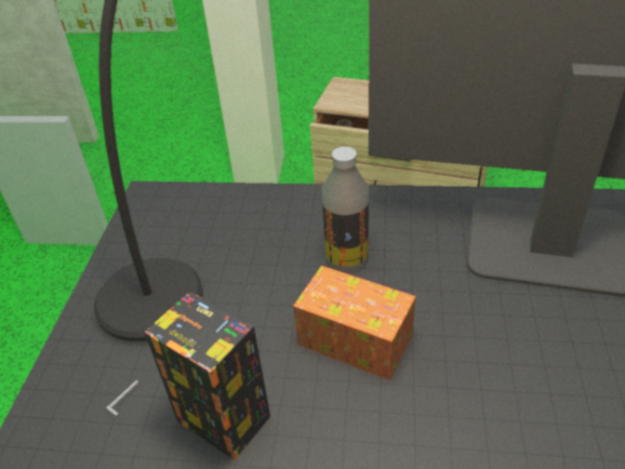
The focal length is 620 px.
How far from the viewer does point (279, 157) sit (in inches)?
103.27

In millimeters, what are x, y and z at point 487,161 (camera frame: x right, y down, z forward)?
(230, -96, 819)

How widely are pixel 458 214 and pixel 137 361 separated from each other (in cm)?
51.4

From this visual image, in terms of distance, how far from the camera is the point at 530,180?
252.2 cm

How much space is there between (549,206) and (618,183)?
1898 mm

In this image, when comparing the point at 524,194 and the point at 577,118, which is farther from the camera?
the point at 524,194

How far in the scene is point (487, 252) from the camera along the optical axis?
87.3cm

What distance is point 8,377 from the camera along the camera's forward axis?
1.929 m

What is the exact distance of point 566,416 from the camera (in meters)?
0.689

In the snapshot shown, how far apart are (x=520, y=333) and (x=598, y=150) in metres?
0.239

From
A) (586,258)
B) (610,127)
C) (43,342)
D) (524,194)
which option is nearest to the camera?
(610,127)

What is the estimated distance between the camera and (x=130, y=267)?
879 millimetres

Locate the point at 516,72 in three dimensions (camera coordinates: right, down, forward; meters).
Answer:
(0.238, -0.190, 0.730)

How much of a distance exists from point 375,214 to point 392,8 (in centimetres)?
33.7

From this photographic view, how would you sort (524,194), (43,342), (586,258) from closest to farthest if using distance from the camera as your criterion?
(586,258) → (524,194) → (43,342)

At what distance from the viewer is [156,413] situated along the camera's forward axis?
71.8 cm

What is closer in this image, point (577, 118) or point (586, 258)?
point (577, 118)

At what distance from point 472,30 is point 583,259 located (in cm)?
35.5

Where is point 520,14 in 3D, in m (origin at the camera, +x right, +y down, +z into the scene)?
(0.228, -0.241, 0.686)

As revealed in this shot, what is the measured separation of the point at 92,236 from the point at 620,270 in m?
1.957

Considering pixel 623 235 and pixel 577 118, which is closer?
pixel 577 118

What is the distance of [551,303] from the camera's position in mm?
810

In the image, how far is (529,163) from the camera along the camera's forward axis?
0.806 meters
